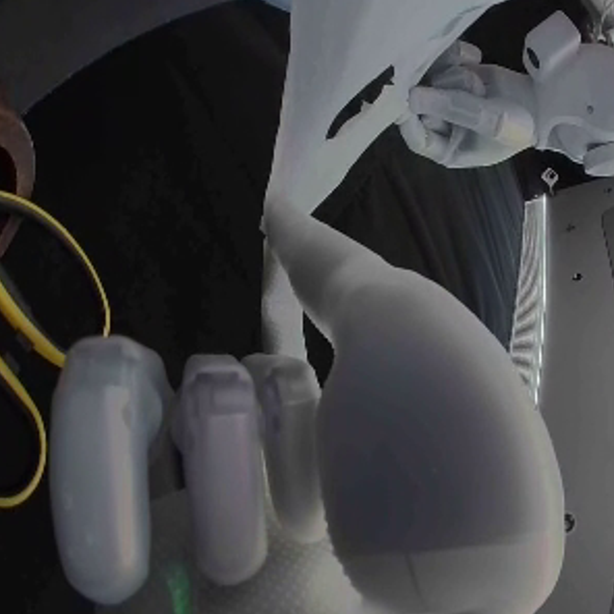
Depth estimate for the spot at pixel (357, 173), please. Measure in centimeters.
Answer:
76.9 centimeters
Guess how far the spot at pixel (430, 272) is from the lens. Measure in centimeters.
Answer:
91.4 centimeters
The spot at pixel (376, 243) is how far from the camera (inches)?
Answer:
30.4 inches
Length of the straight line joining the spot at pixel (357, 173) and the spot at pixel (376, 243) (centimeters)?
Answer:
17.4 centimeters
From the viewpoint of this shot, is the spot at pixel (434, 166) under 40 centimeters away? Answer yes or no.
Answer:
no
